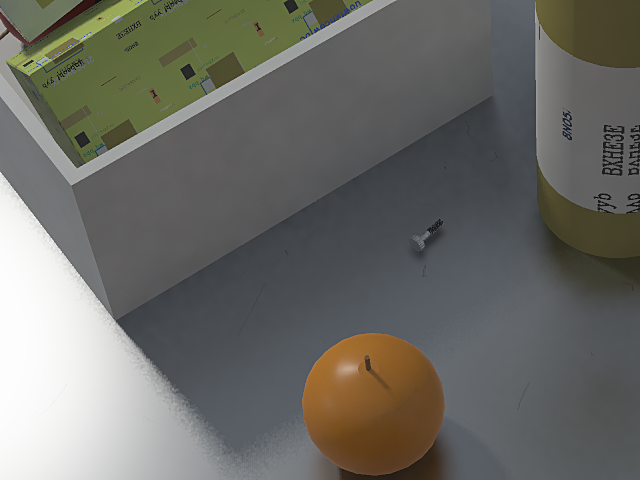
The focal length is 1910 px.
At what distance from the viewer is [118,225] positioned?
99.5cm

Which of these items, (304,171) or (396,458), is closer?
(396,458)

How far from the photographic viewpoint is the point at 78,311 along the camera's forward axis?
3.459ft

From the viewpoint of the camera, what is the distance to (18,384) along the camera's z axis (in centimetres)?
102.9

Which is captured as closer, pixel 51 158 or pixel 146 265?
pixel 51 158

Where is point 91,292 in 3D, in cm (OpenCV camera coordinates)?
(-12.7, 2.9, 106.1)

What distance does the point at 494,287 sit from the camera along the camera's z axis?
3.403ft

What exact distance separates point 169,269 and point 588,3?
28.9cm

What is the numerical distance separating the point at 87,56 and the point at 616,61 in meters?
0.280

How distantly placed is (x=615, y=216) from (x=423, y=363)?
0.143m

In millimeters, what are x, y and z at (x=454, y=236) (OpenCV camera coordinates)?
(75, -2, 1060)

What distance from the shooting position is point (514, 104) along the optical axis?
3.652ft

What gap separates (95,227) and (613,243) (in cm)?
27.8

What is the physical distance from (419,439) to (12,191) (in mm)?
312

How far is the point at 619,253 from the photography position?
1.038 meters

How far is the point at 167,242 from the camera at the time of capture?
3.377ft

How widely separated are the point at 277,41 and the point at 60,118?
4.96 inches

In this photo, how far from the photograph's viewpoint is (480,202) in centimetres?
107.3

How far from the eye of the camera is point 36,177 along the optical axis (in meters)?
1.026

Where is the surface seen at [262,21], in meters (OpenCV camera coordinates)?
(-0.031, -0.118, 1.034)

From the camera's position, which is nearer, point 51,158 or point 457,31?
point 51,158
